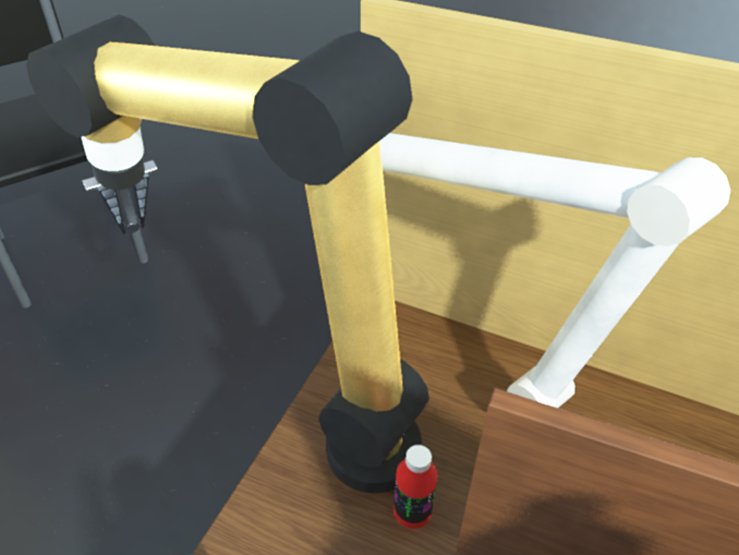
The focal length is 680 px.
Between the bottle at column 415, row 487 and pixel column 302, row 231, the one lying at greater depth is pixel column 302, row 231.
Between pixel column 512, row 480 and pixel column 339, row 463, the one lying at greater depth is pixel column 339, row 463.
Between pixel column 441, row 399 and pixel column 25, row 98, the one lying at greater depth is pixel column 25, row 98.
